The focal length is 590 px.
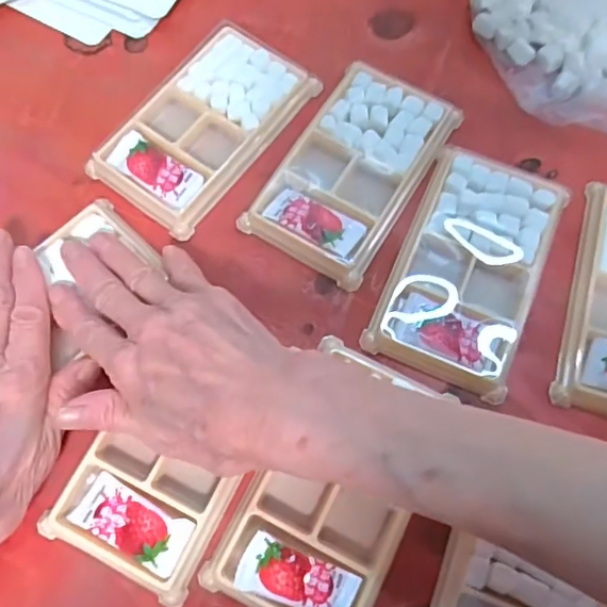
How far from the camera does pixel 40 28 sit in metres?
0.406

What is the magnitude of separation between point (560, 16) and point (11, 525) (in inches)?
16.86

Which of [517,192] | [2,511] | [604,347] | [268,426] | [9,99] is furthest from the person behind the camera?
[9,99]

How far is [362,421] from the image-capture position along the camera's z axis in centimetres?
22.6

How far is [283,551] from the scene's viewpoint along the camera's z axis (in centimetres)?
27.8

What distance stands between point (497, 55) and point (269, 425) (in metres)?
0.297

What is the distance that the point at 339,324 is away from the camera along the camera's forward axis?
331mm

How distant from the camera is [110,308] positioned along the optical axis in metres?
0.303

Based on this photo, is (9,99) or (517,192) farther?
(9,99)

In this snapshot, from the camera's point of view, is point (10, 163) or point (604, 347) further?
point (10, 163)

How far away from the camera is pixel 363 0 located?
0.406m

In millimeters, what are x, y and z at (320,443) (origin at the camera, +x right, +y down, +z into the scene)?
(6, 54, 227)

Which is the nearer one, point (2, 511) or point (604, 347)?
point (2, 511)

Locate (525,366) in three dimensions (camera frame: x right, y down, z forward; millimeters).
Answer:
(122, 35, 326)

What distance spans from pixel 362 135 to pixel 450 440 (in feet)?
0.691

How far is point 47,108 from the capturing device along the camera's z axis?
382mm

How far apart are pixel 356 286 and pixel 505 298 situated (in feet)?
0.270

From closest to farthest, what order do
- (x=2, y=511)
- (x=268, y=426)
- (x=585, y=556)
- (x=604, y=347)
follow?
(x=585, y=556), (x=268, y=426), (x=2, y=511), (x=604, y=347)

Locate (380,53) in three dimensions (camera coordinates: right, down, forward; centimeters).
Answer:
(5.1, -16.6, 39.4)

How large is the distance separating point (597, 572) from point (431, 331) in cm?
15.0

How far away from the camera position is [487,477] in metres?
0.204

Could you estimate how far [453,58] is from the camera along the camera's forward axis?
39.2cm

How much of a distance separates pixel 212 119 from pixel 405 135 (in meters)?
0.119
